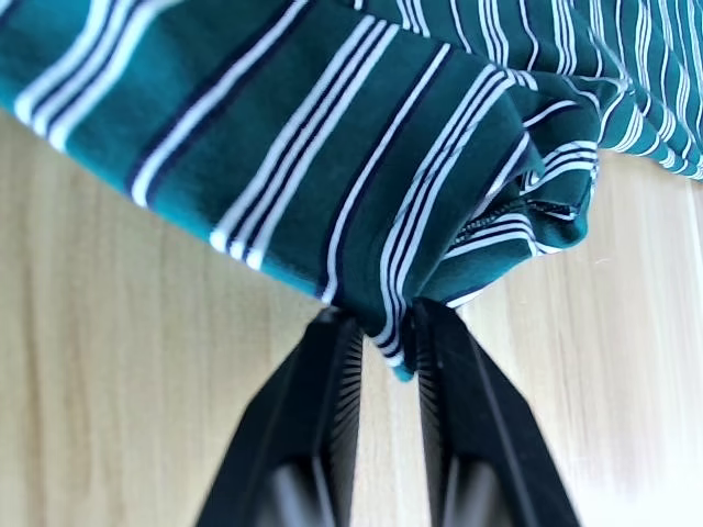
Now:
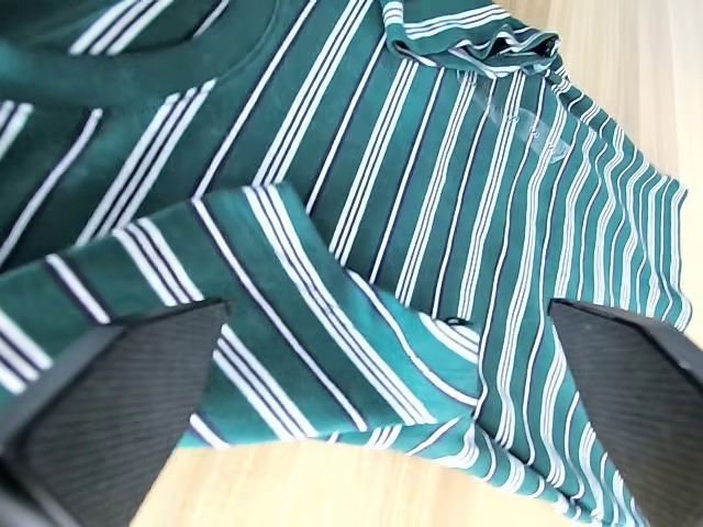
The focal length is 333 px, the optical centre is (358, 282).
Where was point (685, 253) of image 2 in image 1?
out of view
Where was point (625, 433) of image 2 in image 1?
on the gripper
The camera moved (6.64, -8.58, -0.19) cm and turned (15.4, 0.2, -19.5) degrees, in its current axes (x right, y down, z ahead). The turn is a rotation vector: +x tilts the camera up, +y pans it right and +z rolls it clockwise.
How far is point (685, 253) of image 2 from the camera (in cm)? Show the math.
Match in image 1: out of view, so can't triangulate
Depth by eye ≈ 34.8 cm
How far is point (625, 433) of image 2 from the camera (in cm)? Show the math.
Match in image 1: it moves with the camera, so can't triangulate
Depth by eye ≈ 6.4 cm
